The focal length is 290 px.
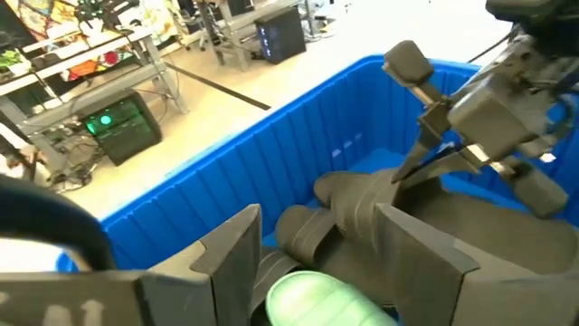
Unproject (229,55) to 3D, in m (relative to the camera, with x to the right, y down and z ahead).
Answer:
(-0.836, -1.483, 3.927)

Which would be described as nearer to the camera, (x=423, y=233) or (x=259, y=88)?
(x=423, y=233)

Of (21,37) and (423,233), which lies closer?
(423,233)

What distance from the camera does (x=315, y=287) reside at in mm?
344

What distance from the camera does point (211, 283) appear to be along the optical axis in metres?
0.056

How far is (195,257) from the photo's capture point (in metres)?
0.064

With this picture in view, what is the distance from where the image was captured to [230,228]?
8.1 centimetres

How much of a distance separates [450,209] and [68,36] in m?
3.003

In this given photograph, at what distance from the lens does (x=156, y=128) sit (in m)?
2.627

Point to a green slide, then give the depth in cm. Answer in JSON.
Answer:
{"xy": [316, 297], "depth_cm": 33.0}

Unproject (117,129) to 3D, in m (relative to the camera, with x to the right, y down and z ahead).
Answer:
(-1.461, -0.303, 2.437)

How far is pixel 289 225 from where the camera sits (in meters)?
0.467

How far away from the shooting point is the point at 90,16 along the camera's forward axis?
2578 mm

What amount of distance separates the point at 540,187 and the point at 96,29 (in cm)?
328.1

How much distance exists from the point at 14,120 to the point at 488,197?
9.831ft

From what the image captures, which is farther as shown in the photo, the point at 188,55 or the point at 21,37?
the point at 188,55

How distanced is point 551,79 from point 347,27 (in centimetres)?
403.3

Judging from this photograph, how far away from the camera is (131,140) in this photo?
2514mm
